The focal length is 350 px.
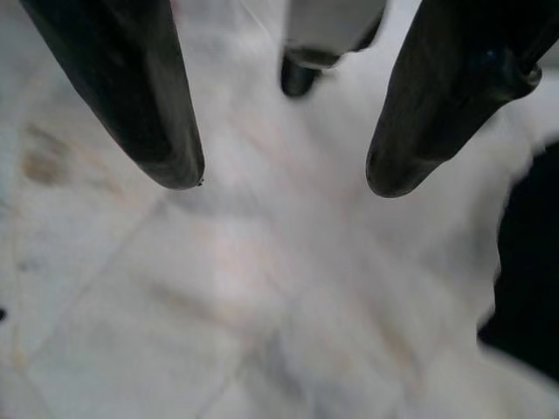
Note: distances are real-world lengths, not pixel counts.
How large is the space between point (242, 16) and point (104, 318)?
0.603m

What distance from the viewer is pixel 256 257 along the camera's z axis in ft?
2.087

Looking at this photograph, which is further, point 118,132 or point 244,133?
point 244,133

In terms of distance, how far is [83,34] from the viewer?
3.14 inches

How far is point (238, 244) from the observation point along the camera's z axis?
2.082ft

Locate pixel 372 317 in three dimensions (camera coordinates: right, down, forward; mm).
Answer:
(172, 190, 643)

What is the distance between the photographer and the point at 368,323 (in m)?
0.643

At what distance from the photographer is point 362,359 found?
64.6cm

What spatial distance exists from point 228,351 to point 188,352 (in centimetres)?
7.5

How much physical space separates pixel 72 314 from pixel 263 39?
2.009ft

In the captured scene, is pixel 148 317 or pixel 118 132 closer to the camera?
pixel 118 132

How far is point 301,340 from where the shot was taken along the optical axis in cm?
64.3

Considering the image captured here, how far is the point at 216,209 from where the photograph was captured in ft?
2.067

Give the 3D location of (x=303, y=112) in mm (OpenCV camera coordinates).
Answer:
(42, -185, 623)

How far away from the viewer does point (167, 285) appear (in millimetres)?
638

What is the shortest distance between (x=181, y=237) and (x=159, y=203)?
0.074 m

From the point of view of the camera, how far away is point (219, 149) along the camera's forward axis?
0.625m

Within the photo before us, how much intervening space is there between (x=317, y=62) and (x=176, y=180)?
0.309 metres

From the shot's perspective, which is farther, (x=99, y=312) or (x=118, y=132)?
(x=99, y=312)

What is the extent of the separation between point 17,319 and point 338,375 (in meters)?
0.611

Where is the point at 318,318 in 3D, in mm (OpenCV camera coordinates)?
(71, 191, 642)
